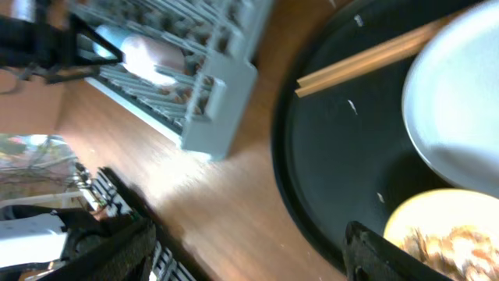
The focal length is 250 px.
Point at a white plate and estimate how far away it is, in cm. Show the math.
Location: (460, 102)
Edges: (450, 23), (450, 182)
Apparent span = 182 − 23 = 159 px
Real span ≈ 16.2 cm
Depth = focal length × real span / apparent span = 250 × 16.2 / 159 = 25.5 cm
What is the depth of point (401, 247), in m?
0.27
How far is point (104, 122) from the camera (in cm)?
67.4
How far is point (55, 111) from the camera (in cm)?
84.6
